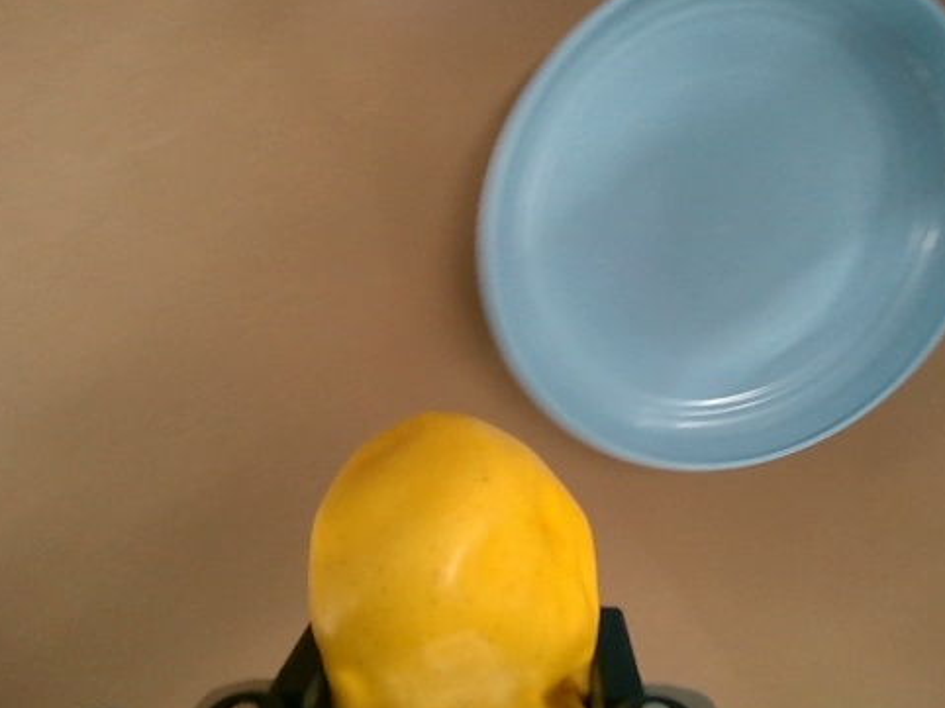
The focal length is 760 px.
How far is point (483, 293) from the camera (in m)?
0.30
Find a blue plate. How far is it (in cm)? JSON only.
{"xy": [740, 199], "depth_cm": 29.5}
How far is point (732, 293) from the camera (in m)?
0.31
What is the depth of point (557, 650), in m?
0.13
